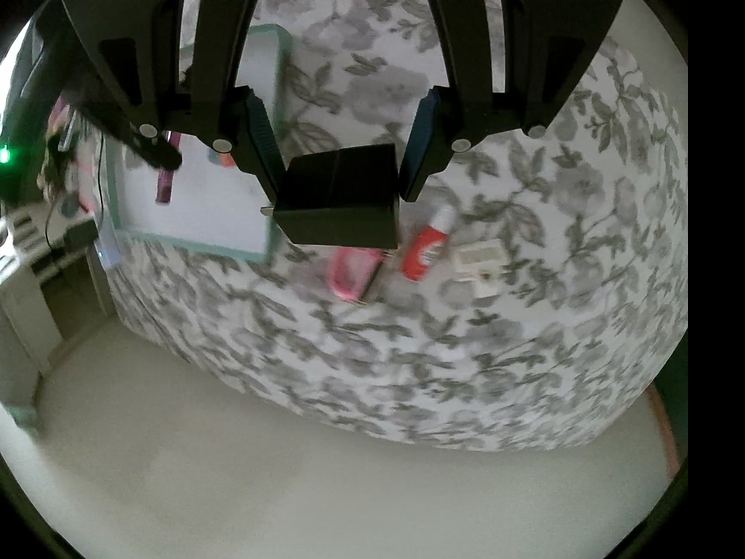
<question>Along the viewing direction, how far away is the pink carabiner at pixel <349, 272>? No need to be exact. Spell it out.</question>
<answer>two hundred seventy-four millimetres</answer>
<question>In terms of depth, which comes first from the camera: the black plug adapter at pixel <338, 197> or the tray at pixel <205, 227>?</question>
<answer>the black plug adapter</answer>
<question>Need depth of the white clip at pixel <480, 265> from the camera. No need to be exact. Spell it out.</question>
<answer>two hundred six millimetres</answer>
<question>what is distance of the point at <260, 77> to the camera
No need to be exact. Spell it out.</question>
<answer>two hundred two millimetres</answer>
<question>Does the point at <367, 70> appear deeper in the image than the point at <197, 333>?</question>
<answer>no</answer>
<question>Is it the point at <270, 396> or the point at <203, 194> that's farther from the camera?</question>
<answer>the point at <270, 396></answer>
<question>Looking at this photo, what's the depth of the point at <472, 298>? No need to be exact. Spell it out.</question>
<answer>two hundred fifty-seven millimetres</answer>
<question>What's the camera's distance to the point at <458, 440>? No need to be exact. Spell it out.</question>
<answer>three hundred seventy-seven millimetres</answer>
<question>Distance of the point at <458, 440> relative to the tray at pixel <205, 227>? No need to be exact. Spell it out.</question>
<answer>five hundred thirty-seven millimetres</answer>
